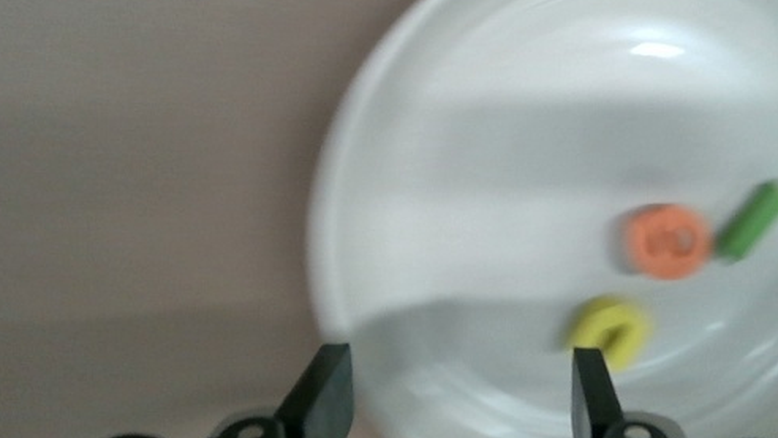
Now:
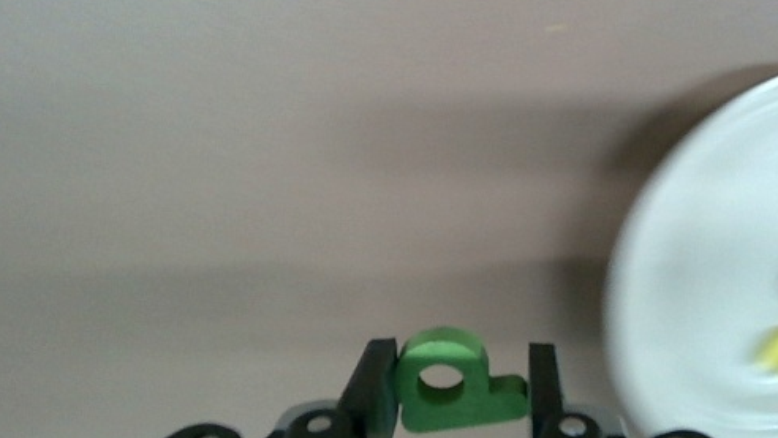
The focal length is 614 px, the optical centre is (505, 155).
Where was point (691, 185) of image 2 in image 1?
[442, 104]
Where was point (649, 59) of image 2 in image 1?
out of view
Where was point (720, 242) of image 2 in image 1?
[498, 184]
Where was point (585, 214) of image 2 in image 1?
[304, 151]
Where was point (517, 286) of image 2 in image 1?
[221, 255]
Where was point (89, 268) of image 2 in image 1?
out of view
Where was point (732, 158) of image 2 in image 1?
[500, 65]
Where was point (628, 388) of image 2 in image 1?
[374, 388]
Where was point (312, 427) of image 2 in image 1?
on the gripper
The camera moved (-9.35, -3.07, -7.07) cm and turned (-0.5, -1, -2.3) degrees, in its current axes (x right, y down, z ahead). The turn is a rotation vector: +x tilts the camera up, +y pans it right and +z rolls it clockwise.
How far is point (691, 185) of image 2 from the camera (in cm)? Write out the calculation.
Same point in image 1: (442, 104)
Lens distortion: small
Without the rotation = (442, 104) rotated by (0.5, 1, 2.3) degrees = (455, 96)
Disparity in x = 455 − 691 = -236 px
Pixels from centre = 455 − 505 = -50 px
Depth = (focal length × move right − pixels from centre × move ahead) ÷ disparity = (614 × (-9.35) − (-50) × (-7.07)) ÷ (-236) = (-5740.9 − 353.5) ÷ (-236) = -6094.4 ÷ (-236) = 25.8 cm
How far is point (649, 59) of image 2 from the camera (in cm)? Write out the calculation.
Same point in image 1: out of view, so can't triangulate
Estimated depth ≈ 25.1 cm
